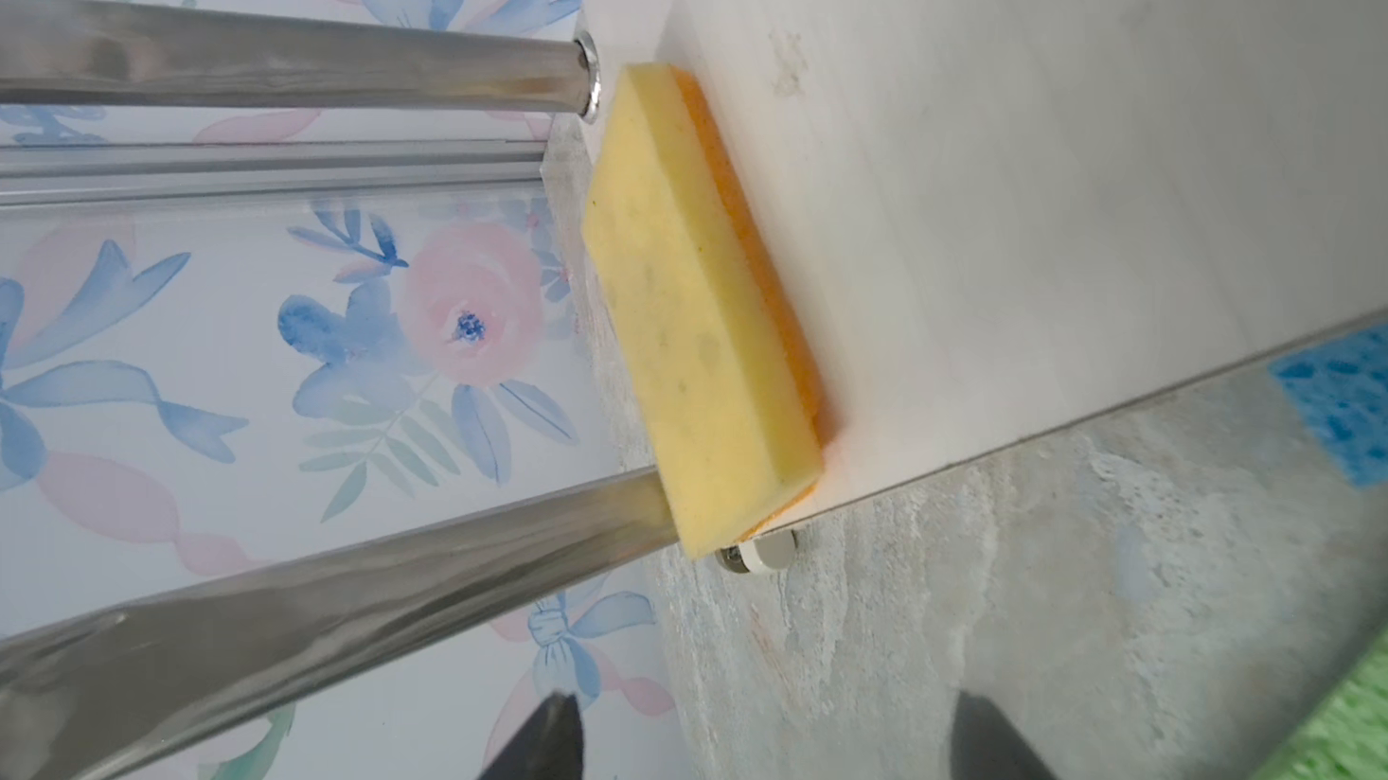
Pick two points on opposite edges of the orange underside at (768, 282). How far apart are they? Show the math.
Real span ≈ 10.5 cm
Edges: (683, 69), (830, 438)
Span in pixels = sqrt((830 - 683)^2 + (438 - 69)^2) = 397 px
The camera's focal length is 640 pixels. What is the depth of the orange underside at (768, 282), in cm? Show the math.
Depth = focal length * real span / span in pixels = 640 * 10.5 / 397 = 16.9 cm
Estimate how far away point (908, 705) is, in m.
0.256
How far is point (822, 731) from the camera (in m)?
0.317
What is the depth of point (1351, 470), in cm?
11.0
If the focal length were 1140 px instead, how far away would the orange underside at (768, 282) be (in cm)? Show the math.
Depth = focal length * real span / span in pixels = 1140 * 10.5 / 397 = 30.2 cm
